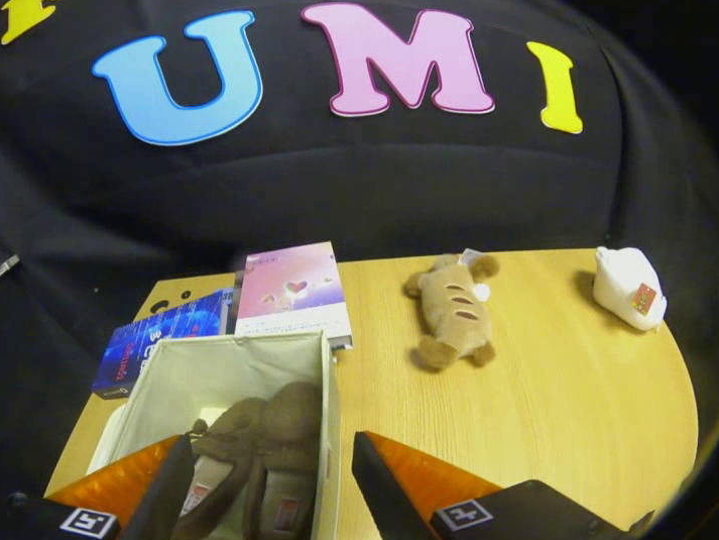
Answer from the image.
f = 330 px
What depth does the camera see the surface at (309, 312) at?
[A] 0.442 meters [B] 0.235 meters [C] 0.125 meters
A
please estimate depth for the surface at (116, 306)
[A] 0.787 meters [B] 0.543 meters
A
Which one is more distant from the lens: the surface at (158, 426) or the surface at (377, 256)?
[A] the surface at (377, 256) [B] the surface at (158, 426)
A
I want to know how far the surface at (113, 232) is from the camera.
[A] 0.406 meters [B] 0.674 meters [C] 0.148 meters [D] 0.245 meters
B
